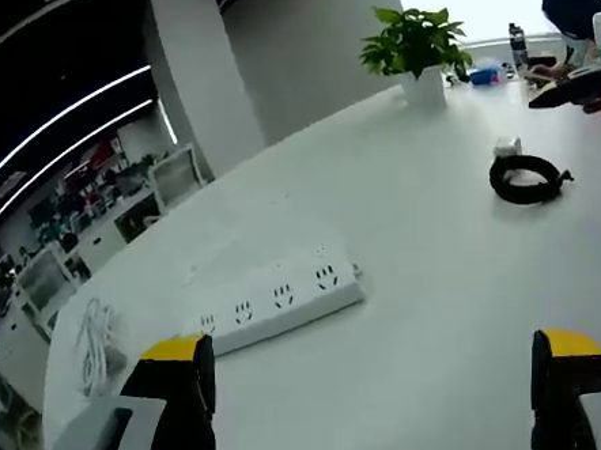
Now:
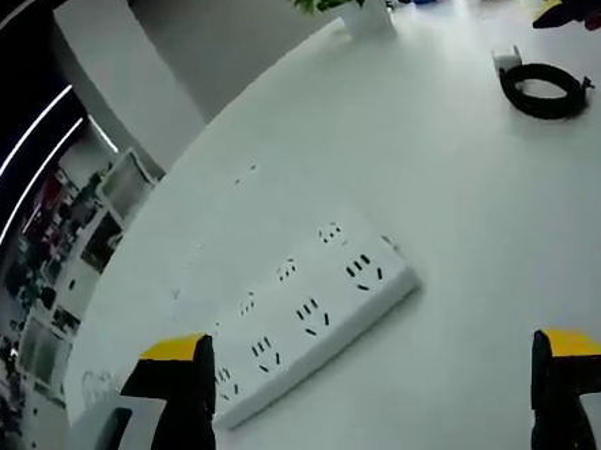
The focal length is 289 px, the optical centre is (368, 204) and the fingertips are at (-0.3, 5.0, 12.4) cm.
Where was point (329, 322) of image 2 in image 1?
[292, 303]
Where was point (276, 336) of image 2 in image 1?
[254, 302]
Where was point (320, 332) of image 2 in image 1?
[284, 307]
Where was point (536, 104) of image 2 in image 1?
[511, 189]
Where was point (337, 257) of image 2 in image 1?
[313, 263]
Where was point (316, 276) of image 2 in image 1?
[295, 272]
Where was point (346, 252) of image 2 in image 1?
[320, 261]
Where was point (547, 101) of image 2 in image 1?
[520, 188]
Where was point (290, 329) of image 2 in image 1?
[265, 300]
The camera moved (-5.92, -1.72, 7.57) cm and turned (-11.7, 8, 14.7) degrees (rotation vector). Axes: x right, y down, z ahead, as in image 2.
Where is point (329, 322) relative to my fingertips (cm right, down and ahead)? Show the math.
In image 1: (292, 303)
Lens distortion: small
With the camera's turn undone = (292, 303) rotated by (11.7, -8, -14.7) degrees = (273, 264)
Shift in y = 264 - 322 = -58 px
Pixels from centre = 264 - 204 = 60 px
Depth = (focal length * move down - pixels from centre * move ahead) / shift = (289 * (-1.72) - 60 * 7.57) / (-58) = (-497.08 - 454.2) / (-58) = -951.28 / (-58) = 16.4 cm
Right of the camera ≈ -2.3 cm
Down from the camera ≈ 7.2 cm
From the fingertips = (right, down, depth) - fingertips = (-2.3, 7.2, 16.4) - (-0.3, 5.0, 12.4) = (-2.0, 2.2, 4.0) cm
Would the fingertips close on that exact spot? no
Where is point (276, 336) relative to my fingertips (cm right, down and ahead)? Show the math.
In image 1: (254, 302)
Lens distortion: large, but it mostly cancels out here
With the camera's turn undone = (254, 302) rotated by (11.7, -8, -14.7) degrees = (235, 274)
Shift in y = 274 - 336 = -62 px
Pixels from centre = 274 - 204 = 70 px
Depth = (focal length * move down - pixels from centre * move ahead) / shift = (289 * (-1.72) - 70 * 7.57) / (-62) = (-497.08 - 529.9) / (-62) = -1026.98 / (-62) = 16.6 cm
Right of the camera ≈ -5.9 cm
Down from the camera ≈ 8.5 cm
From the fingertips = (right, down, depth) - fingertips = (-5.9, 8.5, 16.6) - (-0.3, 5.0, 12.4) = (-5.6, 3.5, 4.2) cm
Would the fingertips close on that exact spot? no
